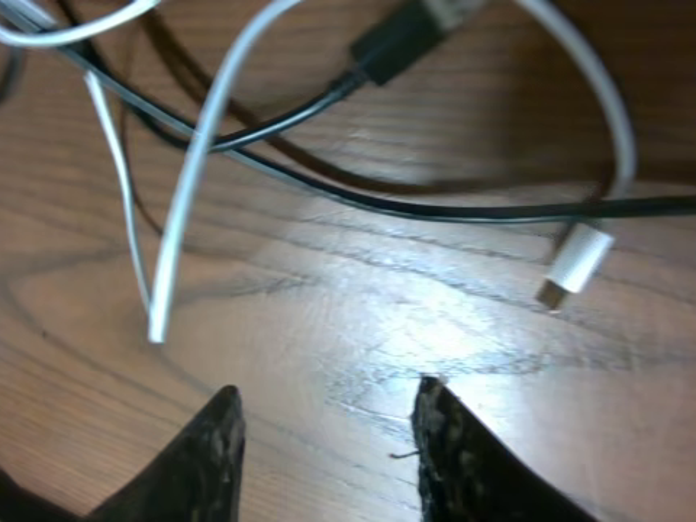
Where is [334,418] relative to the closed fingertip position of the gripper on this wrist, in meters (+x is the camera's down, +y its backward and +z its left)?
(0.027, -0.090, 0.000)

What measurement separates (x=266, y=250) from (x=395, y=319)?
0.170ft

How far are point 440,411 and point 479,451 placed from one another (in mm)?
15

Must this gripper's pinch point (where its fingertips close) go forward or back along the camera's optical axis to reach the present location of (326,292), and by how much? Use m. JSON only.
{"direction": "forward", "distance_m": 0.071}

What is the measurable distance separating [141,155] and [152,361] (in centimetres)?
9.5

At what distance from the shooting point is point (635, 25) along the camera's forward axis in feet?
0.37

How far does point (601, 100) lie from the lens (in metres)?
0.12

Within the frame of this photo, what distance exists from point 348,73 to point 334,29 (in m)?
0.01

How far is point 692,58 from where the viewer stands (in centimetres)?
11.1

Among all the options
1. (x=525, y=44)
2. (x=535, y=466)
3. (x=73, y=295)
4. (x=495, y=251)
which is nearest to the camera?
(x=525, y=44)

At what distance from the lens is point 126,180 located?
17.9 centimetres

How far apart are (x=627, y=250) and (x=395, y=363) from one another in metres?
0.08

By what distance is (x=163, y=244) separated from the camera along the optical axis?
0.601 ft

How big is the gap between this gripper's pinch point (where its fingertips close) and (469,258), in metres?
0.07

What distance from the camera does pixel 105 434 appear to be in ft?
0.81

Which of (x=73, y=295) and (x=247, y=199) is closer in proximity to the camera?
(x=247, y=199)

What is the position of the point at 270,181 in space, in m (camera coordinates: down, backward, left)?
(-0.027, -0.158, 0.026)

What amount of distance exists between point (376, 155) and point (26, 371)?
23.8 centimetres

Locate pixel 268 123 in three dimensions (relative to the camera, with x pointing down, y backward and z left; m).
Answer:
(-0.044, -0.148, 0.025)

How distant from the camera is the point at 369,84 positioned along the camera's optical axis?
0.447 ft

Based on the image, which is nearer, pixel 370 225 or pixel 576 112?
pixel 576 112

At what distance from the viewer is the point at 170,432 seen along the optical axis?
0.23 metres

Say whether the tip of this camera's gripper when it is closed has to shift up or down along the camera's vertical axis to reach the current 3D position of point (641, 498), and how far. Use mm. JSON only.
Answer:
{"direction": "down", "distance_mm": 40}

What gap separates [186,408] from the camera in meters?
0.21

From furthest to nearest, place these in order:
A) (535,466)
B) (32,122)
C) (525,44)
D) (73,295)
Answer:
(73,295), (32,122), (535,466), (525,44)

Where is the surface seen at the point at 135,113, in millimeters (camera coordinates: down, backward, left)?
(-54, -167, 78)

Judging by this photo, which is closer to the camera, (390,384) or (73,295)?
(390,384)
